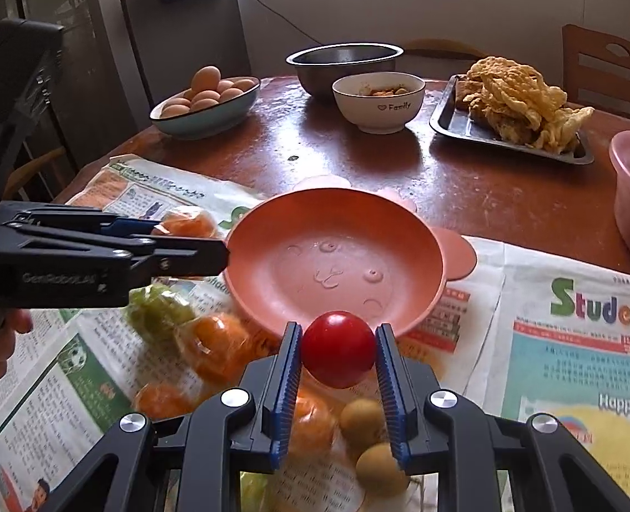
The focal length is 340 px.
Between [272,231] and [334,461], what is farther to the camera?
[272,231]

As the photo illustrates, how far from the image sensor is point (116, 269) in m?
0.102

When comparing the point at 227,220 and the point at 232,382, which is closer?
the point at 232,382

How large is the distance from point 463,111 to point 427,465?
18.88 inches

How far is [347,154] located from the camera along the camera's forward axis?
36.6cm

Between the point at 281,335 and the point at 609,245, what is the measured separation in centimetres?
27.8

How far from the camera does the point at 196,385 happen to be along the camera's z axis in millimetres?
190

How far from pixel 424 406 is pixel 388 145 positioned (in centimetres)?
34.3

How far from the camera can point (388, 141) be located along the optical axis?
0.376 metres

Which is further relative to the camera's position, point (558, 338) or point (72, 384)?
point (72, 384)

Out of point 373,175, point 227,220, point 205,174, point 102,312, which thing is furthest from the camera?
point 205,174

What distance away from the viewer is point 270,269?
9.61 inches

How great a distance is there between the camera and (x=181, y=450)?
0.208 ft

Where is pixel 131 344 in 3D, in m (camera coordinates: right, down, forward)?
(-0.135, 0.064, 0.218)

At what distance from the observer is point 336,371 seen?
10.7 cm

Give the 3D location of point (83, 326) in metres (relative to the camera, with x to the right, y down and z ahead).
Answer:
(-0.194, 0.059, 0.232)

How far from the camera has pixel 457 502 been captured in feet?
0.142

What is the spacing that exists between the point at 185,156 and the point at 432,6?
0.999 metres

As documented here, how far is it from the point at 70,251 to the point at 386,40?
4.045 ft

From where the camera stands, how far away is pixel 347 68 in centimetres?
42.2

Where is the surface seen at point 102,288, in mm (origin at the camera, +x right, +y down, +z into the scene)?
(-73, 11, 101)

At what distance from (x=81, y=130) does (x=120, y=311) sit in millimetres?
1021

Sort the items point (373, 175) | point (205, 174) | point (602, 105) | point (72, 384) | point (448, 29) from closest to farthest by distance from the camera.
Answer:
point (72, 384) < point (373, 175) < point (205, 174) < point (602, 105) < point (448, 29)
